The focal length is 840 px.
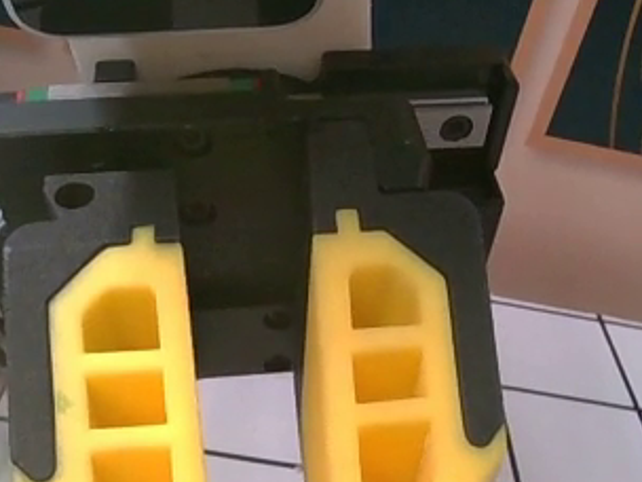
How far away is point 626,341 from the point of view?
2.067 feet

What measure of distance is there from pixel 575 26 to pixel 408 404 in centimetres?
54.2

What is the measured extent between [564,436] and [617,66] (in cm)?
27.1

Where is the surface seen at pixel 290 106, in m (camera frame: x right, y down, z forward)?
(-0.005, -0.022, 0.143)

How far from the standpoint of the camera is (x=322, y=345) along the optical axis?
0.392 ft

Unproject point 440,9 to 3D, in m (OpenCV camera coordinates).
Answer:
(0.082, -0.159, 0.598)

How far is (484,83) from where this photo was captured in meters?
0.155

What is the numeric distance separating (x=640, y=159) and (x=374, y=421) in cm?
59.2

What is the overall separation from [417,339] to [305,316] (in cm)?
4.9

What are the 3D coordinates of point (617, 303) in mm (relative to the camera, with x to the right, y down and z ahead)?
(249, 53, 706)

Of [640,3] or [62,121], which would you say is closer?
[62,121]

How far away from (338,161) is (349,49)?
0.031 meters

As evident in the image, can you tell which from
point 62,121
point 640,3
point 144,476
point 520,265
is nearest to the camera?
point 144,476

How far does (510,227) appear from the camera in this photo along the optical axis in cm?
68.0

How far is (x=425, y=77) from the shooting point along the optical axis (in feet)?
0.505

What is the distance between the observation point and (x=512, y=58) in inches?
24.21

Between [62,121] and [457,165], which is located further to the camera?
[457,165]

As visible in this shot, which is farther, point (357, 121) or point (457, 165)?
point (457, 165)

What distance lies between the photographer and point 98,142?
0.443 ft

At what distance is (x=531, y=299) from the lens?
70.6 cm

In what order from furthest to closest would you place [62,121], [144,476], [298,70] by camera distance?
1. [298,70]
2. [62,121]
3. [144,476]

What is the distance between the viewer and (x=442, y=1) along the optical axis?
0.596m

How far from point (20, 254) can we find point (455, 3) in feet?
1.707
